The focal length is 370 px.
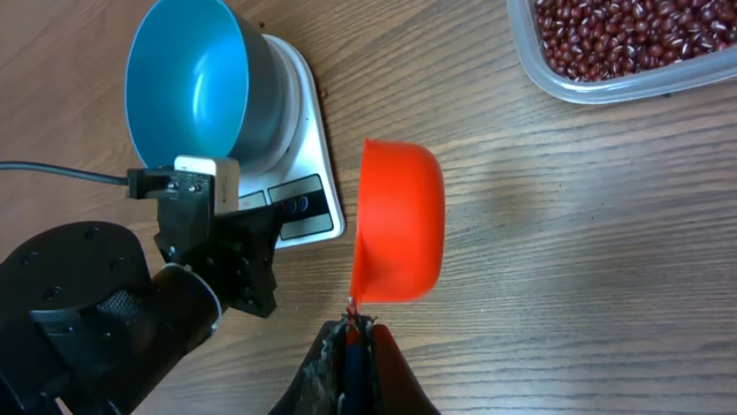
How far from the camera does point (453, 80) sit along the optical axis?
30.8 cm

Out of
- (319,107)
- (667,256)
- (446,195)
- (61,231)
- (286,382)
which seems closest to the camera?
(61,231)

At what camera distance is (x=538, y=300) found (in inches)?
11.20

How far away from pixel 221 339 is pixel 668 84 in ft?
1.595

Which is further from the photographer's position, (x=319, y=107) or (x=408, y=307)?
(x=319, y=107)

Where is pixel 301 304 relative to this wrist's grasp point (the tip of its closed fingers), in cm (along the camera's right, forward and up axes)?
(-6.8, 30.3, -7.1)

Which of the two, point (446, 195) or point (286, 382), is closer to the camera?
point (446, 195)

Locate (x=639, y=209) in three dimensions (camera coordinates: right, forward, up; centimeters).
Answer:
(18.6, 25.1, -0.2)

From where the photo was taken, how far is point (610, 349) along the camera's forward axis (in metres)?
0.262

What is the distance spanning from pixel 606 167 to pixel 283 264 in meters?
0.310

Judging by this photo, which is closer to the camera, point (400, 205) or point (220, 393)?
point (400, 205)

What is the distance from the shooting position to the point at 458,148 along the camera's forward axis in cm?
30.9

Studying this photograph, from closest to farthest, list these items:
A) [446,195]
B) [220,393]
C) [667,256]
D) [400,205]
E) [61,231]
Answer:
[400,205] → [61,231] → [667,256] → [446,195] → [220,393]

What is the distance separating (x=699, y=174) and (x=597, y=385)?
0.160m

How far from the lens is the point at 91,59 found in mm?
579

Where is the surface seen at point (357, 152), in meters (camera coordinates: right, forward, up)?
(-0.008, 0.355, 0.050)

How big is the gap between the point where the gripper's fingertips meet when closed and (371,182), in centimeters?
4.8

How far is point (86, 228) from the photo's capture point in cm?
19.5

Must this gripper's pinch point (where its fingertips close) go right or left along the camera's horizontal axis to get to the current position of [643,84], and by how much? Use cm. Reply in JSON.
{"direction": "right", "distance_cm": 14.2}

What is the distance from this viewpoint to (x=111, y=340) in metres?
0.188

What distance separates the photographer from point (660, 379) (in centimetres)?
25.0

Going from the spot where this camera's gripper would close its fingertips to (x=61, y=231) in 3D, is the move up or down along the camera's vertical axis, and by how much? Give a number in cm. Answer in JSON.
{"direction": "up", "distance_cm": 2.2}

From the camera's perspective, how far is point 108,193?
57.0cm

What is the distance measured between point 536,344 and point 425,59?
0.811 ft

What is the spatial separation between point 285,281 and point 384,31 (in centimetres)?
27.1

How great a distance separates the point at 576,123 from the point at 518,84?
5.1 cm

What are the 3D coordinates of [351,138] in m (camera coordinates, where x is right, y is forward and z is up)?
(-0.013, 0.357, 0.064)
